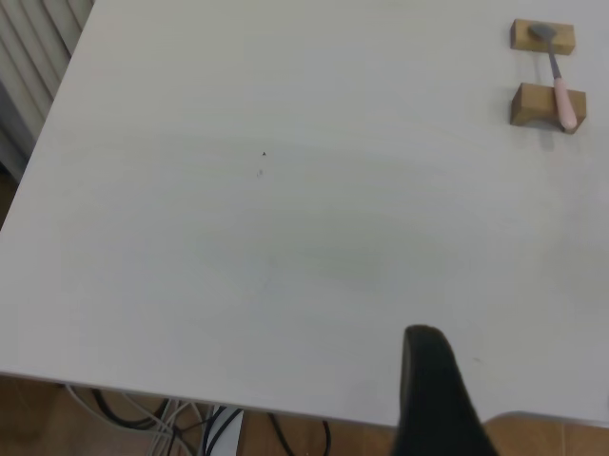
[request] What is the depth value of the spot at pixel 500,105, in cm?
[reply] It's roughly 59.4 centimeters from the lens.
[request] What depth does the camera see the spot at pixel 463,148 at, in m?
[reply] Estimated at 0.570 meters.
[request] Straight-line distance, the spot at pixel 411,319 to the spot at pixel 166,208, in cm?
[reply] Close to 24.2 centimeters.
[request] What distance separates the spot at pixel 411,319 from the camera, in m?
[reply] It's 0.489 meters away.
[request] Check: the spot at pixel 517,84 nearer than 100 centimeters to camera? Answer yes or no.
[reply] yes
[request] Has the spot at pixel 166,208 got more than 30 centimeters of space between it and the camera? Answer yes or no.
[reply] yes
